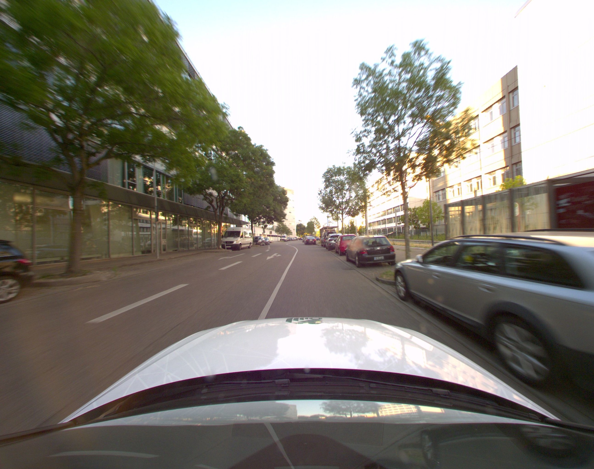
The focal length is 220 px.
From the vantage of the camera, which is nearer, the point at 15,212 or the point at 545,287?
the point at 545,287

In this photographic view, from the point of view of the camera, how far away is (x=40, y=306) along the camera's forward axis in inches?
194

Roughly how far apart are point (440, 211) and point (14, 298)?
4215 centimetres

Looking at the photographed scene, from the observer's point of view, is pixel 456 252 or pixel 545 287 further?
pixel 456 252

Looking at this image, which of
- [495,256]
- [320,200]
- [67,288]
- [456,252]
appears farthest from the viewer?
[320,200]

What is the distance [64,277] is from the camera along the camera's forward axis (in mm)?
7334

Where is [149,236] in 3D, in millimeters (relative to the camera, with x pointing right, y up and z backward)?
(-11700, -254, -17138)

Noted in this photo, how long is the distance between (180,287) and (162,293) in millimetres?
694

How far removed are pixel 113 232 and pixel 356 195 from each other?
1734cm

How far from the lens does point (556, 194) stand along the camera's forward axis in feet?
21.3

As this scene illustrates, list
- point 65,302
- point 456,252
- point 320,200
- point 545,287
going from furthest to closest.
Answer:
point 320,200 > point 65,302 > point 456,252 > point 545,287

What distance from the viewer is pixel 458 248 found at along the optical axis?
3386 mm

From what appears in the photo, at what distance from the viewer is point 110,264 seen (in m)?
11.4

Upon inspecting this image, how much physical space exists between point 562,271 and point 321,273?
7.08m

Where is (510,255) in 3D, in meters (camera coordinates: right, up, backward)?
(2.41, -0.25, -2.55)

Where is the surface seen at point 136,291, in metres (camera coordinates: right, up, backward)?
(-4.62, -1.61, -6.24)

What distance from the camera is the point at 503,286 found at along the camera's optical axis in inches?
96.1

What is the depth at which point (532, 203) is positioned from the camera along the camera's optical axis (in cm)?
703

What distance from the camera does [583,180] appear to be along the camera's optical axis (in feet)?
21.5

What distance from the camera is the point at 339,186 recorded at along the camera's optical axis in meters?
19.3

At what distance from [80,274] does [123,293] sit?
3.31 metres

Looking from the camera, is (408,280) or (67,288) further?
(67,288)

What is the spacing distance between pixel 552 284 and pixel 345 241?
13.9 m
